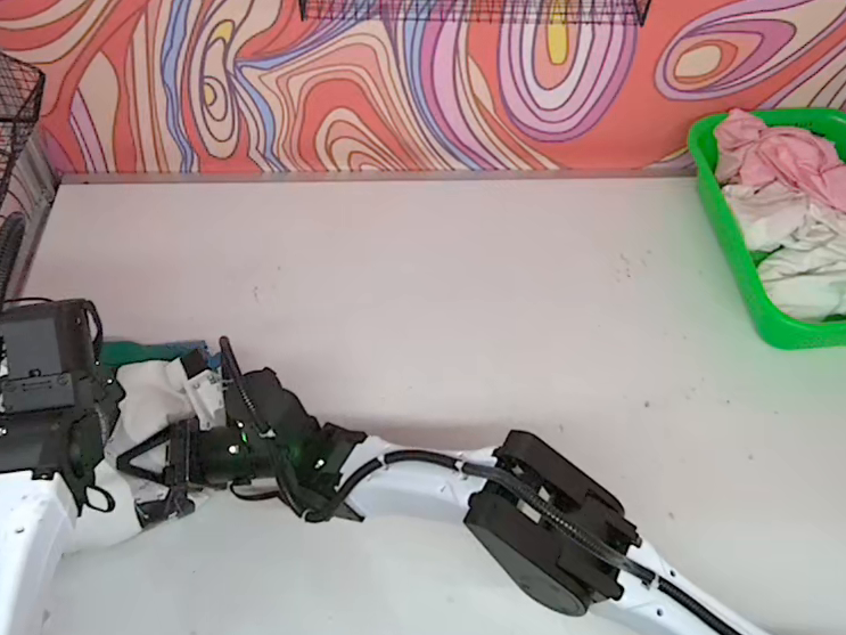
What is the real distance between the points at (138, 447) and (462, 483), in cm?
39.3
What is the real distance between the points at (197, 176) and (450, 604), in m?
0.741
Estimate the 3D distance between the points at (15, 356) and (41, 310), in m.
0.037
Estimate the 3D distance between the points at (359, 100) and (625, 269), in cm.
44.1
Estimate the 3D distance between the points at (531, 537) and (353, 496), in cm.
19.8
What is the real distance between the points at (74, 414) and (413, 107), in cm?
74.5
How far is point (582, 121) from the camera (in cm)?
122.4
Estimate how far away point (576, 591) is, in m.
0.636
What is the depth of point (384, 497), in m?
0.760
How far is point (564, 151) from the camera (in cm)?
125.4
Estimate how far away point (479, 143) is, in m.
1.251
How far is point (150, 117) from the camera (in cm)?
120.5
